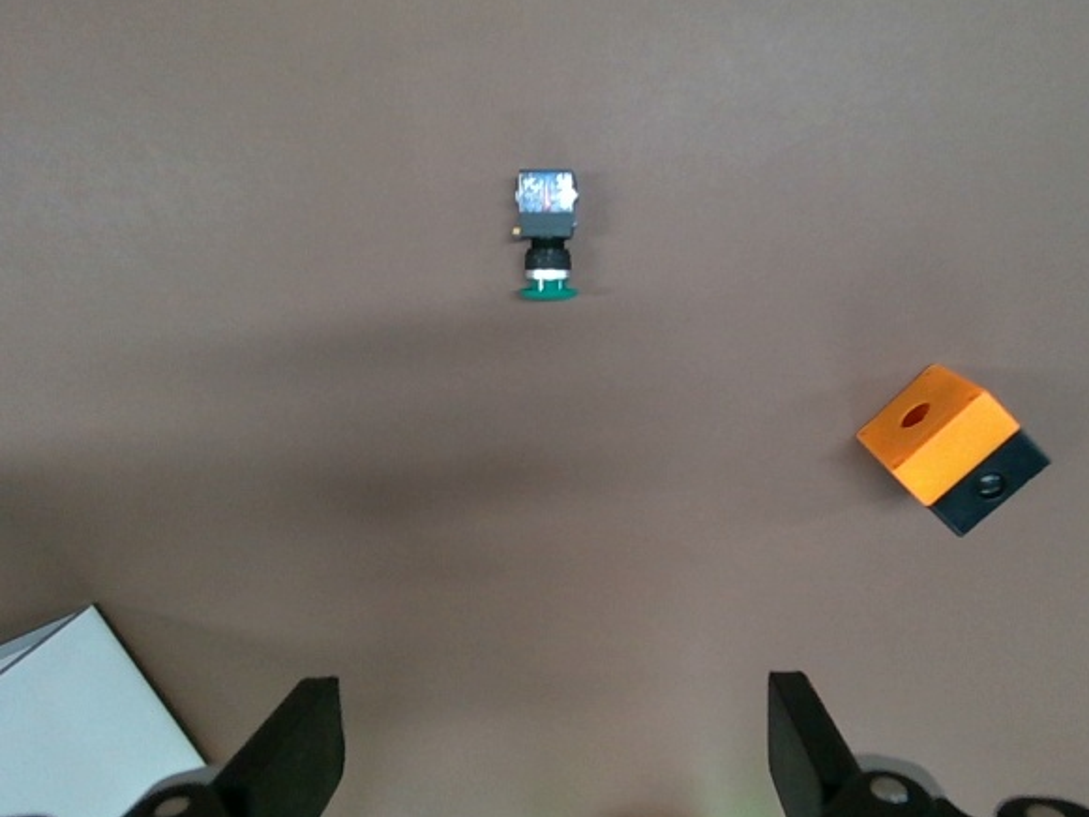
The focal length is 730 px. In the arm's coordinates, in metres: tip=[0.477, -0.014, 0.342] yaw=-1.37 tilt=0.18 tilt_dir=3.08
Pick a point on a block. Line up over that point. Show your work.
Block: at (951, 446)
Spot straight below the gripper: (606, 367)
Error right in the image ≈ 0.207 m
Error up in the image ≈ -0.035 m
Image right, in the arm's axes = (cos(yaw), sin(yaw)) = (cos(-1.37), sin(-1.37)) = (0.199, -0.980)
Image up, in the arm's axes = (-sin(yaw), cos(yaw)) = (0.980, 0.199)
Move = error right · image right + error up · image up = 0.207 · (0.199, -0.980) + (-0.035) · (0.980, 0.199) = (0.007, -0.210) m
New position = tip + move = (0.477, -0.014) + (0.007, -0.210) = (0.484, -0.224) m
Distance to move = √(0.007² + (-0.210)²) = 0.210 m
Lined up to begin with (within 0.02 m)? 0.210 ≥ 0.02, so no
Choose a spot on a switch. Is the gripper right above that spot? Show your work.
Switch: at (546, 244)
Spot straight below the gripper: (606, 367)
Error right in the image ≈ -0.036 m
Error up in the image ≈ 0.083 m
Image right, in the arm's axes = (cos(yaw), sin(yaw)) = (cos(-1.37), sin(-1.37)) = (0.199, -0.980)
Image up, in the arm's axes = (-sin(yaw), cos(yaw)) = (0.980, 0.199)
Move = error right · image right + error up · image up = -0.036 · (0.199, -0.980) + 0.083 · (0.980, 0.199) = (0.074, 0.052) m
New position = tip + move = (0.477, -0.014) + (0.074, 0.052) = (0.551, 0.038) m
Distance to move = √(0.074² + 0.052²) = 0.090 m
Lined up (within 0.02 m)? 0.090 ≥ 0.02, so no
